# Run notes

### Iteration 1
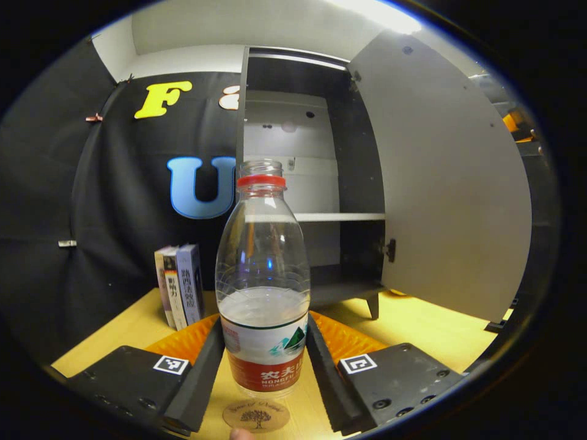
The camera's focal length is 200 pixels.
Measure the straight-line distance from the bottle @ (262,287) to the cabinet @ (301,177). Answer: 63 centimetres
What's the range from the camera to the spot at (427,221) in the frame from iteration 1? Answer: 33 centimetres

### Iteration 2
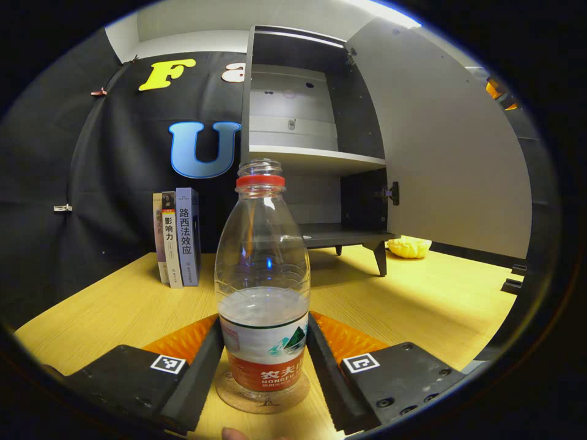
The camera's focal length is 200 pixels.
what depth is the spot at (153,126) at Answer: 61 centimetres
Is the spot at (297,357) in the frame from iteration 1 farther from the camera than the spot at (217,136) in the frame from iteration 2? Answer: Nope
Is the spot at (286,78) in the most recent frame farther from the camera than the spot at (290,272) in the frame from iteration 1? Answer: Yep
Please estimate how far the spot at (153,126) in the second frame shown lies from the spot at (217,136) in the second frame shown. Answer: 31 centimetres
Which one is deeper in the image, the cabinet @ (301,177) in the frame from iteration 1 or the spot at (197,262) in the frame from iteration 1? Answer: The cabinet @ (301,177) in the frame from iteration 1
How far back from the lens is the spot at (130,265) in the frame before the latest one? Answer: 61 centimetres
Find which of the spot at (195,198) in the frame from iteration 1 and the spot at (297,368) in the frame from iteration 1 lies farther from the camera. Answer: The spot at (195,198) in the frame from iteration 1
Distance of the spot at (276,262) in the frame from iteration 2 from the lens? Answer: 10 centimetres
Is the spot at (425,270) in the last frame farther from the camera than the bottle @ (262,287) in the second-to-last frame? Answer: Yep
